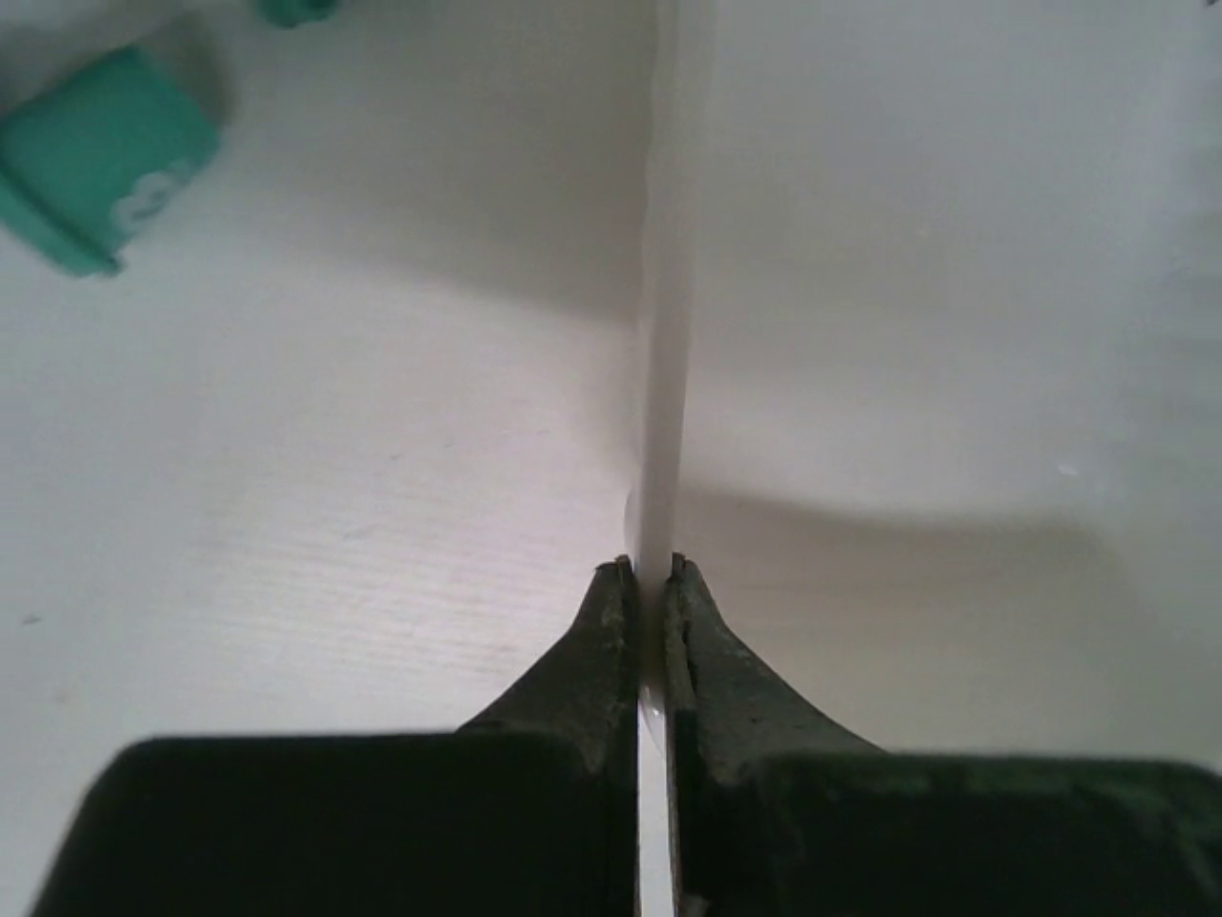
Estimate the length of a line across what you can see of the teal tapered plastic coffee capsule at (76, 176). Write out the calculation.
True size ≈ 4.2 cm
Edge pixels: (25, 238), (162, 72)
Apparent size = √((162 - 25)² + (238 - 72)²) = 215 px
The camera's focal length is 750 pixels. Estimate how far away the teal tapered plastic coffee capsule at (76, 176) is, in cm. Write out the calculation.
Depth = focal length × true size / apparent size = 750 × 4.2 / 215 = 14.7 cm
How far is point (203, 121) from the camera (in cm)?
15.7
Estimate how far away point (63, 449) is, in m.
0.181
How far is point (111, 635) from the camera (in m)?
0.198
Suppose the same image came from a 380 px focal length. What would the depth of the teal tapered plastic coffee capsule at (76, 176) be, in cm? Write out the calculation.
Depth = focal length × true size / apparent size = 380 × 4.2 / 215 = 7.4 cm
